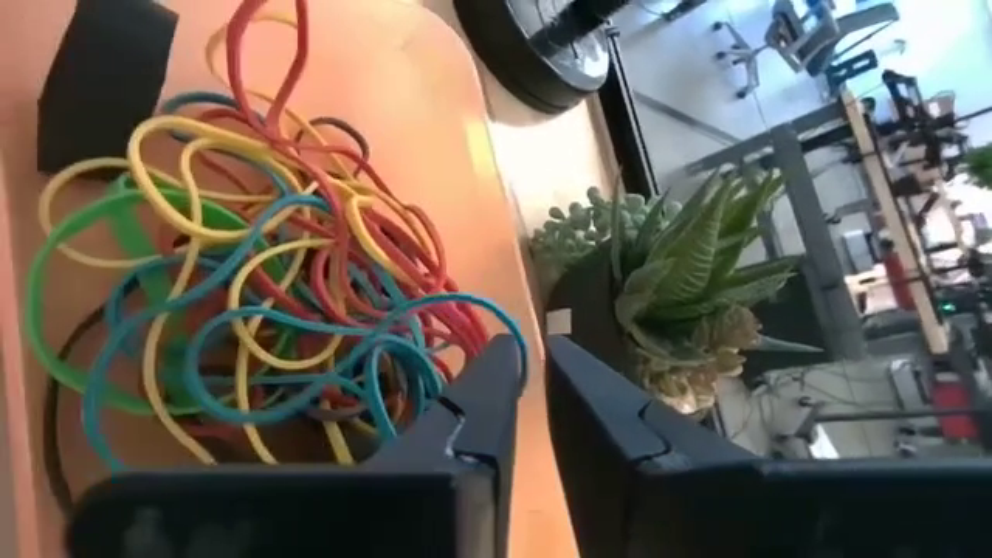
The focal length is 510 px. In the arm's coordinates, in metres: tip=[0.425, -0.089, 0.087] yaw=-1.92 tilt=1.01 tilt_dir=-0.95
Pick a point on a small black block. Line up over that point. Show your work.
Small black block: at (101, 76)
Going straight down, the gripper lands at: (414, 393)
Gap right in the image ≈ -0.089 m
Gap up in the image ≈ 0.064 m
Image right, in the arm's axes = (cos(yaw), sin(yaw)) = (cos(-1.92), sin(-1.92)) = (-0.342, -0.940)
Image up, in the arm's axes = (-sin(yaw), cos(yaw)) = (0.940, -0.342)
Move = gap right × image right + gap up × image up = -0.089 × (-0.342, -0.940) + 0.064 × (0.940, -0.342) = (0.091, 0.062) m
Target = tip + move = (0.425, -0.089) + (0.091, 0.062) = (0.516, -0.027) m
Length of the move = √(0.091² + 0.062²) = 0.110 m
Lined up before moving (within 0.02 m)? 0.110 ≥ 0.02, so no
